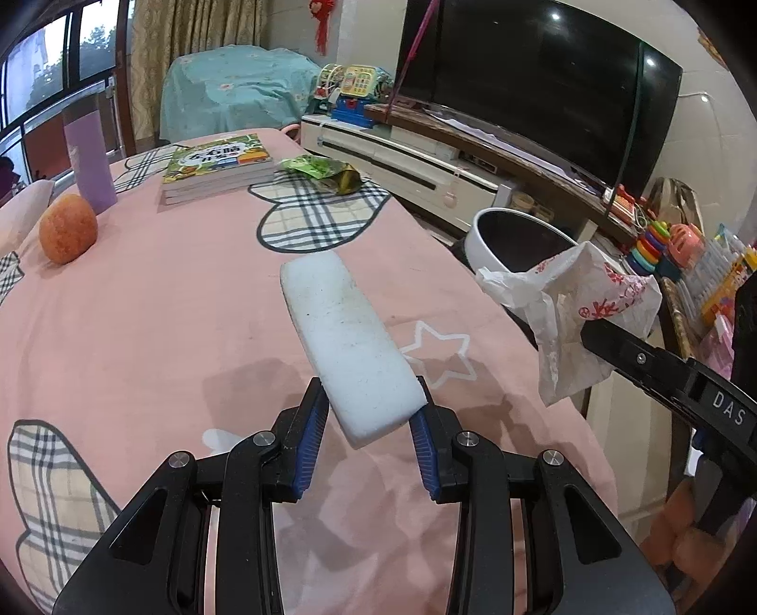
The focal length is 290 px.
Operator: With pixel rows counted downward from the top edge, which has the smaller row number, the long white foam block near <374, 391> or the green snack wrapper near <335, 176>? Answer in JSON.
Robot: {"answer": "the green snack wrapper"}
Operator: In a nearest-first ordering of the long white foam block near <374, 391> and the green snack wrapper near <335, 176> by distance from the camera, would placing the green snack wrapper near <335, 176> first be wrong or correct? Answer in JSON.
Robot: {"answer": "wrong"}
